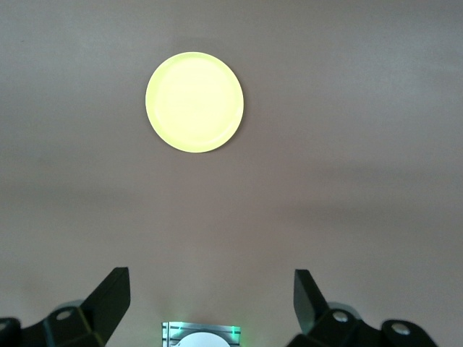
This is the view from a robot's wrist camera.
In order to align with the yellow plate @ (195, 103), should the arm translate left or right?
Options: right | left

left

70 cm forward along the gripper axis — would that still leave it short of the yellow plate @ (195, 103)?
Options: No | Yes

No

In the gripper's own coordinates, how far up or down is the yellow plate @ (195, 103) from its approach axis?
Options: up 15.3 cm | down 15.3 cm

up 15.3 cm

